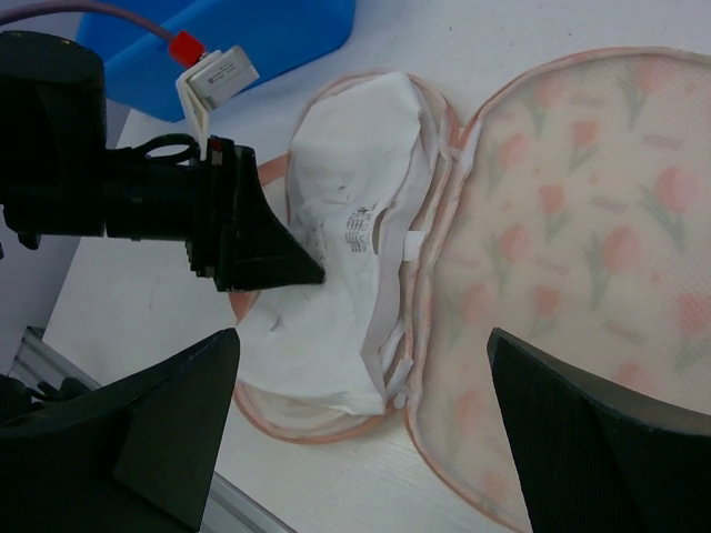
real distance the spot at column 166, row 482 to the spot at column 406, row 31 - 42.8 cm
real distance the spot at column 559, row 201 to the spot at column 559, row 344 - 9.5 cm
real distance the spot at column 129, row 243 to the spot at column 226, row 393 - 54.9 cm
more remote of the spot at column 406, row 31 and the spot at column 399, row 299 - the spot at column 406, row 31
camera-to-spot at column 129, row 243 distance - 59.9 cm
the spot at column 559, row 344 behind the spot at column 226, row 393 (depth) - 13.3 cm
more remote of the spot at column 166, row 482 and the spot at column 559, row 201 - the spot at column 559, row 201
